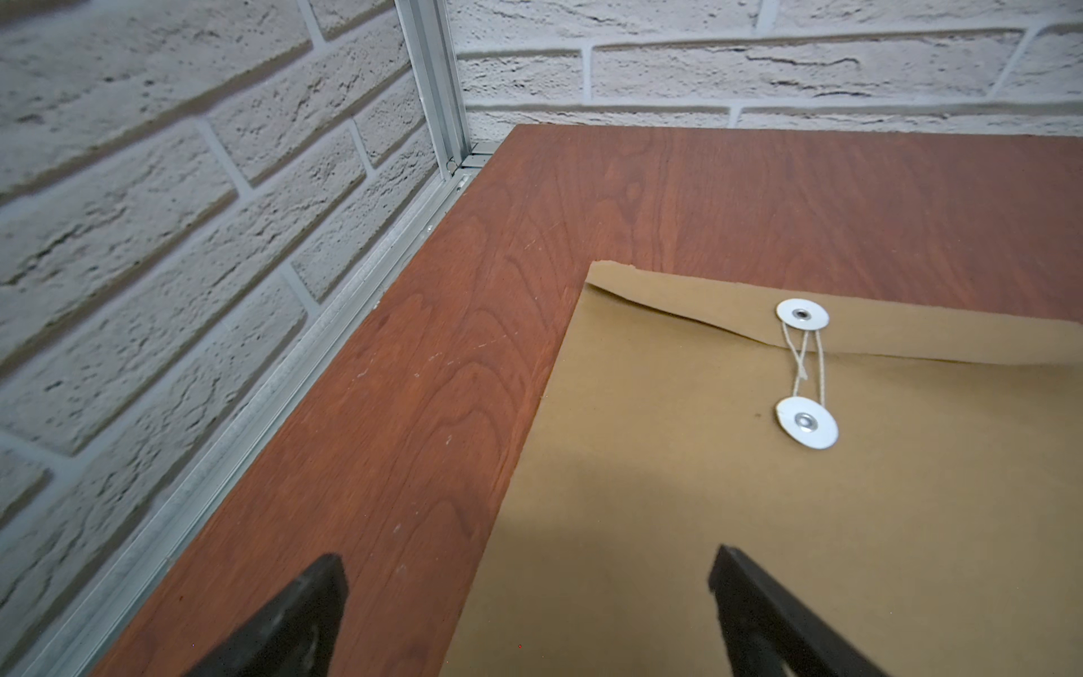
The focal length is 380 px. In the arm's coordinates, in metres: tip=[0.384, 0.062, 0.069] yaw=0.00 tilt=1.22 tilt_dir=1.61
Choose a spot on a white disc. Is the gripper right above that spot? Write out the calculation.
White disc: at (806, 421)
Spot straight below the gripper: (549, 614)
Gap right in the image ~ 0.117 m
Gap up in the image ~ 0.065 m
Image right, in the arm's axes = (cos(yaw), sin(yaw)) = (cos(0.00), sin(0.00)) = (1.000, 0.000)
Image up, in the arm's axes = (-sin(yaw), cos(yaw)) = (0.000, 1.000)
Move = gap right * image right + gap up * image up = 0.117 * (1.000, 0.000) + 0.065 * (0.000, 1.000) = (0.117, 0.065) m
New position = tip + move = (0.384, 0.062) + (0.117, 0.065) = (0.501, 0.127) m
Length of the move = sqrt(0.117**2 + 0.065**2) = 0.134 m
Lined up (within 0.02 m)? 0.134 >= 0.02, so no
